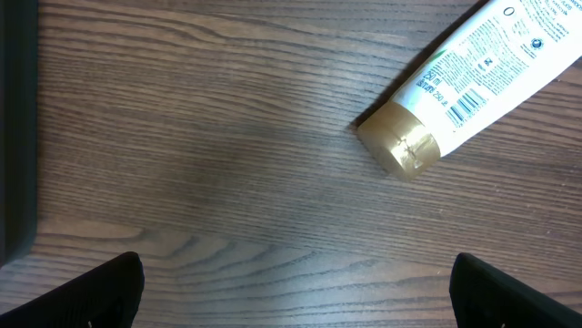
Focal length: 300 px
**Question:** Give me the fingertip distance to the cap at x=396, y=138.
**Answer:** 107 millimetres.

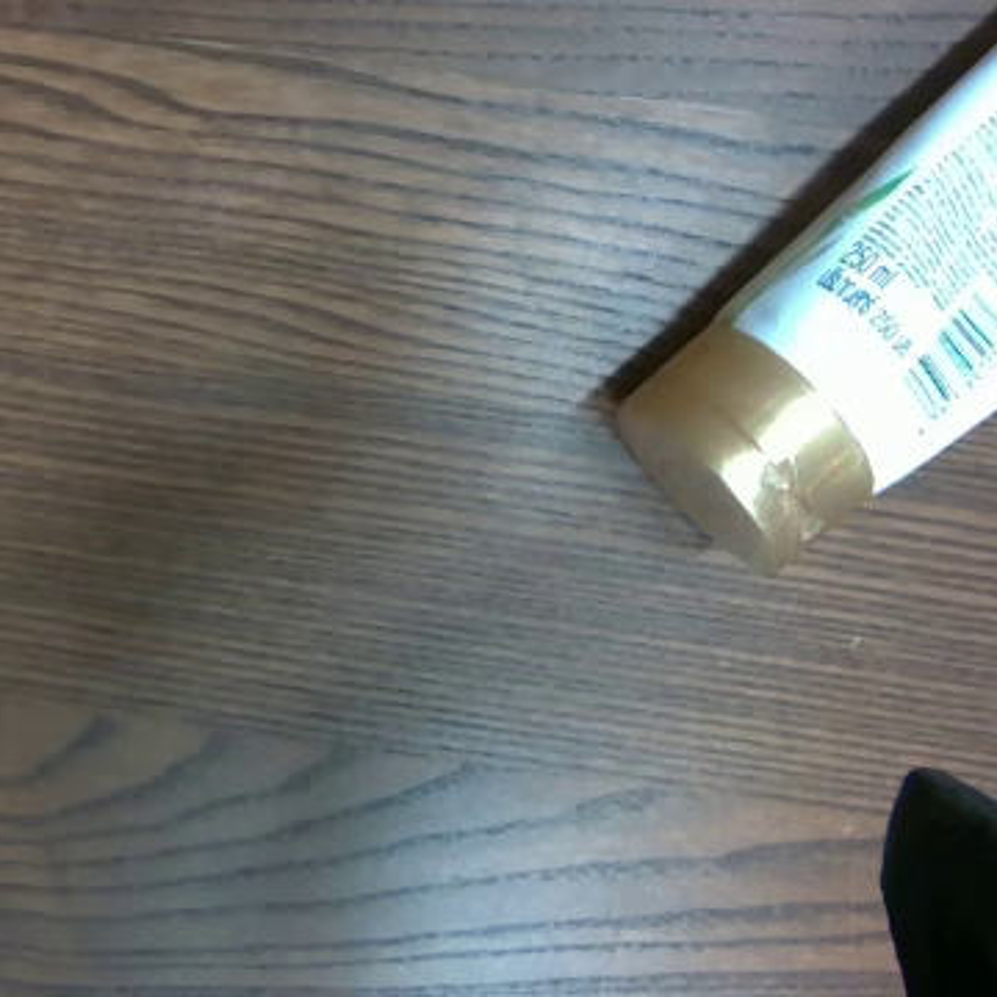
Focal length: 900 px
**Question:** Give me the fingertip distance to the barcode at x=973, y=342.
**Answer:** 148 millimetres.

